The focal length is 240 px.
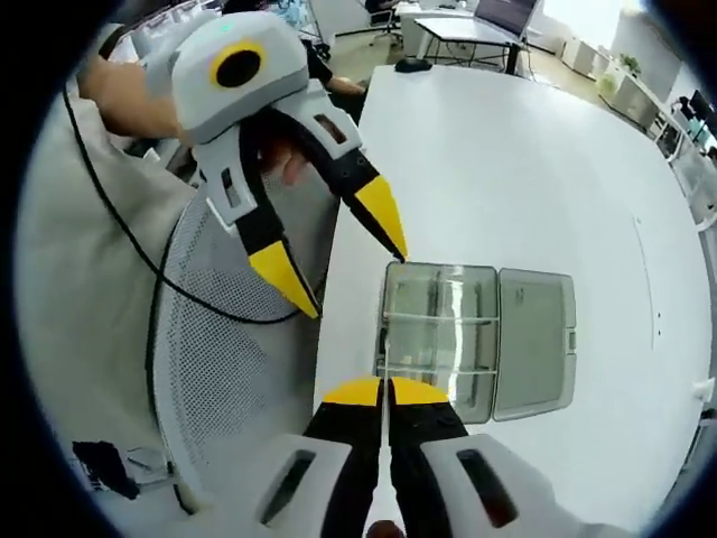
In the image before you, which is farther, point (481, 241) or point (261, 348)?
point (481, 241)

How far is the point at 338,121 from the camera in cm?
11.9

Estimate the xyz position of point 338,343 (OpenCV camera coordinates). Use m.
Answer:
(-0.042, 0.081, 0.268)

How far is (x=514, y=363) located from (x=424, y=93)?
54.4 cm

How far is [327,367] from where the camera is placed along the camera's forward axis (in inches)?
10.25

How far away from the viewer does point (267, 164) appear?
13.9cm

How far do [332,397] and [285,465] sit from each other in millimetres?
40

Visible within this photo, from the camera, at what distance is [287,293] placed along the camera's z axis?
11.5 centimetres

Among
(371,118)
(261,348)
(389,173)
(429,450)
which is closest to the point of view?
(429,450)

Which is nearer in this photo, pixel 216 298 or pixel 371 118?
pixel 216 298

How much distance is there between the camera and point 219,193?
0.10 meters

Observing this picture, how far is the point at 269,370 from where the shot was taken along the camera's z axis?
0.26m

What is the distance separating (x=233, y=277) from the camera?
9.36 inches

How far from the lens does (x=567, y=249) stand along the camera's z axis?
258 millimetres

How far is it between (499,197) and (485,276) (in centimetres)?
14.3

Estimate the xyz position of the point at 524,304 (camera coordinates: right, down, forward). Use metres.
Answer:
(0.165, 0.033, 0.222)

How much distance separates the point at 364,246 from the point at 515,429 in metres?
0.30
